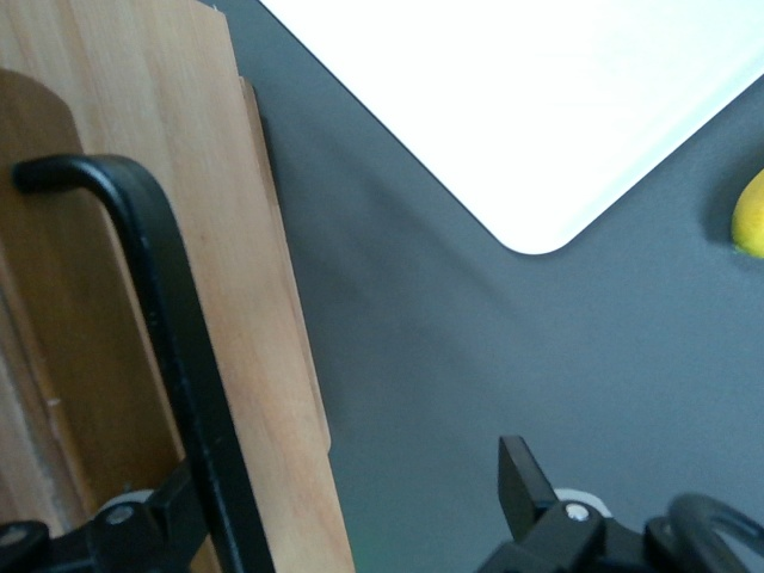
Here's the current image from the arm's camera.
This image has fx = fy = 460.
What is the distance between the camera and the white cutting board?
319mm
